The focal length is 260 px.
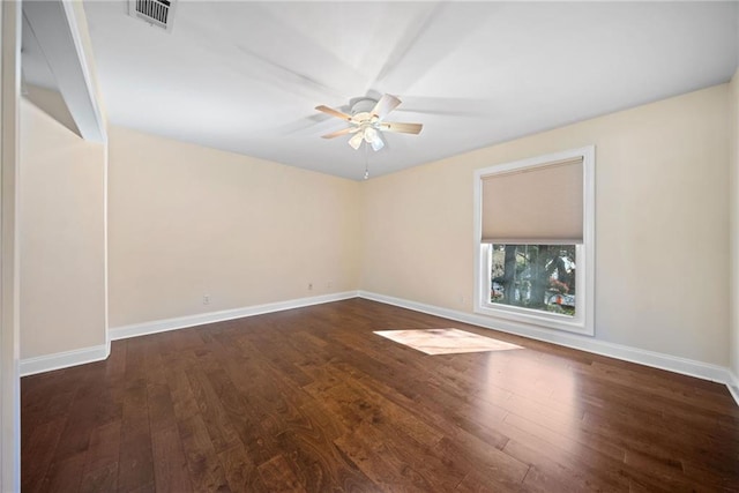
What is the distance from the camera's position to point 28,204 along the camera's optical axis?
2225mm

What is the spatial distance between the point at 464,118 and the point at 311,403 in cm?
300

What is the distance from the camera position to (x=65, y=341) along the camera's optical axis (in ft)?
7.82

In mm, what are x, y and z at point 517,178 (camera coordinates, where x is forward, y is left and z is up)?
(3322, -1880, 863)

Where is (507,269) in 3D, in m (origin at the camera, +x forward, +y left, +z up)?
(3.57, -1.88, -0.31)

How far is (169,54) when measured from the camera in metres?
1.87

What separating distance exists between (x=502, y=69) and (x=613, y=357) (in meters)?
2.91

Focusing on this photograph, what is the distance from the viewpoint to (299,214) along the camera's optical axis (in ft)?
15.4

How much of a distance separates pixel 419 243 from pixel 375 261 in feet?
3.75

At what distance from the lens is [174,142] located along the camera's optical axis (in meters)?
3.43

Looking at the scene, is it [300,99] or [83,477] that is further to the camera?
[300,99]

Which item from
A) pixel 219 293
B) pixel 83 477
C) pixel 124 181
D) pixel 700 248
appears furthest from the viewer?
pixel 219 293

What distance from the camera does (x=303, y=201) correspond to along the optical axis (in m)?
4.71

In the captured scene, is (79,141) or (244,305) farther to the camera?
(244,305)

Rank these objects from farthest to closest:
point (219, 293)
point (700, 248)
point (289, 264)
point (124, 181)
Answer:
point (289, 264)
point (219, 293)
point (124, 181)
point (700, 248)

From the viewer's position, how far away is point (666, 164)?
238cm

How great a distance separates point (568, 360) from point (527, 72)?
2.64 metres

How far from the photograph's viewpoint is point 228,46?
5.86ft

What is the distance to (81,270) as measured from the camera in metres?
2.45

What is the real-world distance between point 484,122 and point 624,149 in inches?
52.8

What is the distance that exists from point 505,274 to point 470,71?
102 inches

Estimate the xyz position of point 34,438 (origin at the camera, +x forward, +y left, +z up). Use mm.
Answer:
(1525, 1952, -1115)

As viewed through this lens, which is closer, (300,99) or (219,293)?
(300,99)
